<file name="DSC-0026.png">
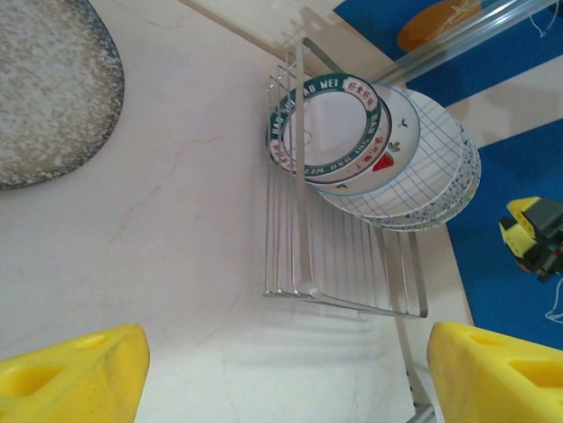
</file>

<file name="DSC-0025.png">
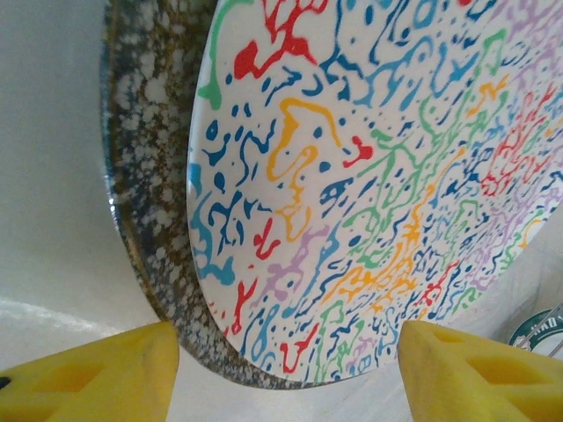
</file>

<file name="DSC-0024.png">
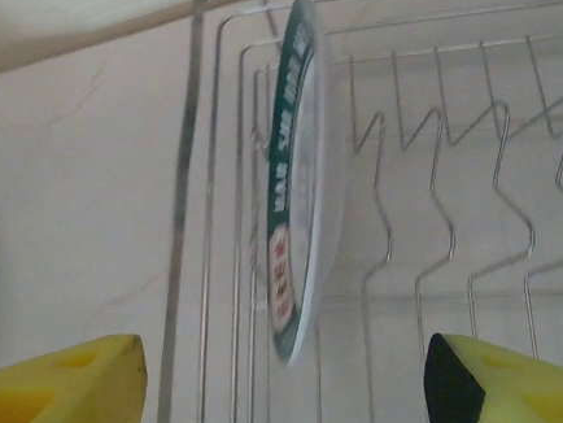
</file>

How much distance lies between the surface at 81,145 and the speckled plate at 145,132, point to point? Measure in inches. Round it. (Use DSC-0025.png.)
1 inch
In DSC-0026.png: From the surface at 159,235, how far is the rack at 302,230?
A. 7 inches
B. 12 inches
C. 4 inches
A
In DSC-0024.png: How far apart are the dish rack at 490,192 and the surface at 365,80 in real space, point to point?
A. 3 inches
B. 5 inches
B
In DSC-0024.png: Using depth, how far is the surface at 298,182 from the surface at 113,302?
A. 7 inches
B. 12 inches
A
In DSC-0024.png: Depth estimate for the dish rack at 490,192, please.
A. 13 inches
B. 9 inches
A
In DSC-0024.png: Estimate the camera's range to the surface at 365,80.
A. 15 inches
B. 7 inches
A
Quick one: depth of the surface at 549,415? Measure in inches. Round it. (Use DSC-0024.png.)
3 inches
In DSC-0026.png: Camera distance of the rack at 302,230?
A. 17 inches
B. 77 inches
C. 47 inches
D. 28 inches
A
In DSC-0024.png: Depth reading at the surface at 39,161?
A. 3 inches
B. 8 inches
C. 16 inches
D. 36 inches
C
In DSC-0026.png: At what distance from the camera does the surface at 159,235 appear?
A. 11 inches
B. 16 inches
B
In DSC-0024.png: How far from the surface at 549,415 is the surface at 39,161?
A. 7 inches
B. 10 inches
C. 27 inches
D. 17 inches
D
